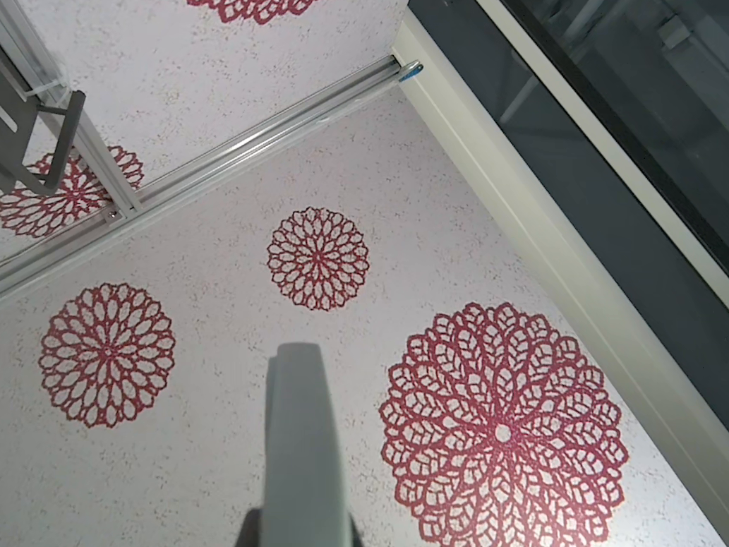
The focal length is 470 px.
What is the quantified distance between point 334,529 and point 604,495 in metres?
0.846

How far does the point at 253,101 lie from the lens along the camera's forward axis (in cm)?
73.0

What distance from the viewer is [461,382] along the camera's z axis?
0.785 m

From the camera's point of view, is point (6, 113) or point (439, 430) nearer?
point (6, 113)

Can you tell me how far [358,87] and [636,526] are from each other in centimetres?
79.0

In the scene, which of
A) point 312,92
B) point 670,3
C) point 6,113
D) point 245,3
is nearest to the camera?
point 6,113

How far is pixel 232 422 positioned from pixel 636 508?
622 mm

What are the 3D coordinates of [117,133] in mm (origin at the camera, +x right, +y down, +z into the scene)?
(-334, -177, 594)

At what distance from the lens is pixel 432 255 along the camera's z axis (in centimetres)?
83.1

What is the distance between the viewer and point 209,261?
757mm

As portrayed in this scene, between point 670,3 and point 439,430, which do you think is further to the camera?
point 670,3

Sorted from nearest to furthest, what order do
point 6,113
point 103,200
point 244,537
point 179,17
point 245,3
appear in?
point 244,537
point 6,113
point 179,17
point 245,3
point 103,200

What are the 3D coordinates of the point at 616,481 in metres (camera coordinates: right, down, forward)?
(0.374, 0.296, 0.792)

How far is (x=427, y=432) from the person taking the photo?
29.76 inches

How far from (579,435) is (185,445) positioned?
0.607m

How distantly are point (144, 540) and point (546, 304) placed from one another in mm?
711

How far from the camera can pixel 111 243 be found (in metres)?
0.731

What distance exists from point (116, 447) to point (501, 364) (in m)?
0.608

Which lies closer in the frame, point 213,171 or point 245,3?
point 245,3

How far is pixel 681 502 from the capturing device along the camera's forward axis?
31.61 inches

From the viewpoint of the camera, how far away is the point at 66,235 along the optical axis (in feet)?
2.293

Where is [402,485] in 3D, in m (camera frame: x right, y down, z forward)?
(0.049, 0.295, 0.729)

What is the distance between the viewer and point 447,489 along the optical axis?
74.0cm
